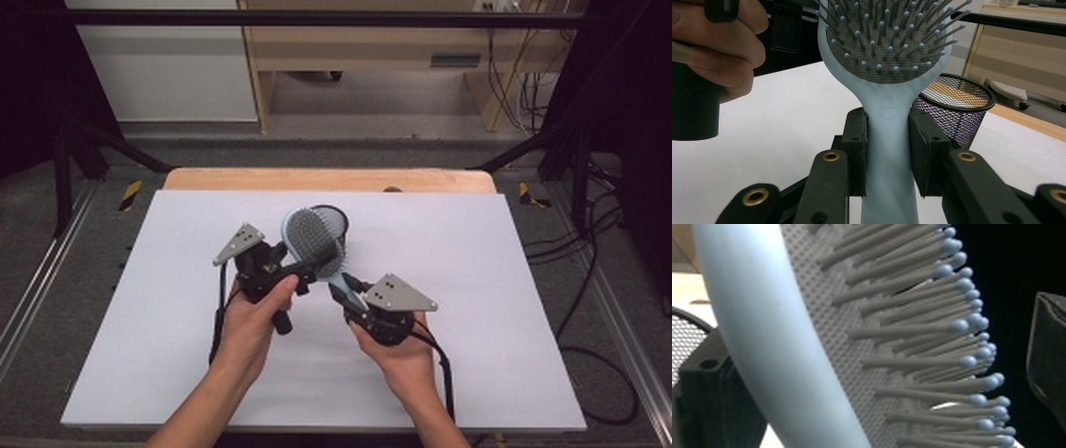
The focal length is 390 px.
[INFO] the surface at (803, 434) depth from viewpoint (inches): 3.0
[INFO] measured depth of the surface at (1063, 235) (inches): 42.7
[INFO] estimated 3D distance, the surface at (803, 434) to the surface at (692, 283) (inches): 18.0
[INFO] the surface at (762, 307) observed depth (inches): 2.7
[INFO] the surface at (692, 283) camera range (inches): 18.7
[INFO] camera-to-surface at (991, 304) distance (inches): 50.0
